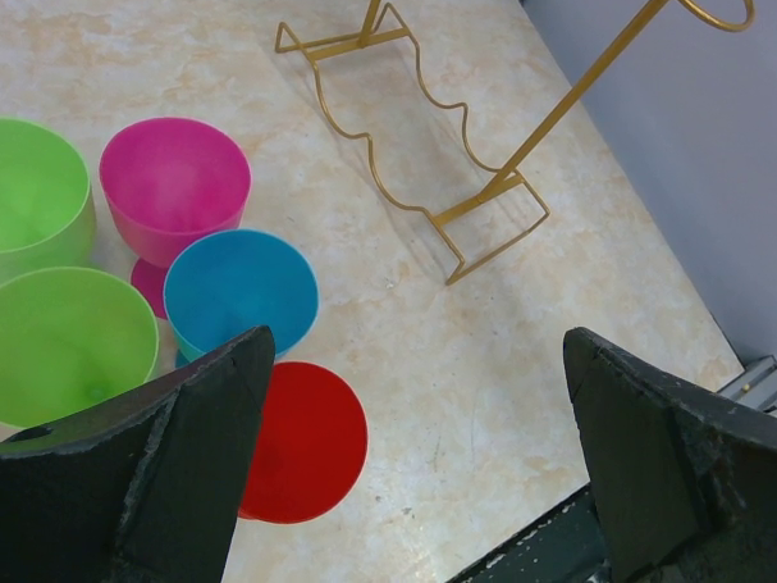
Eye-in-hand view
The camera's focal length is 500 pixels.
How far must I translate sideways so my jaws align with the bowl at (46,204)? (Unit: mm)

left: 248 mm

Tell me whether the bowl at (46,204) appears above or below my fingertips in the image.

above

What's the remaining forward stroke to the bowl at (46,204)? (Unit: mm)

164 mm

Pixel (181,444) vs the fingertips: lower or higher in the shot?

lower

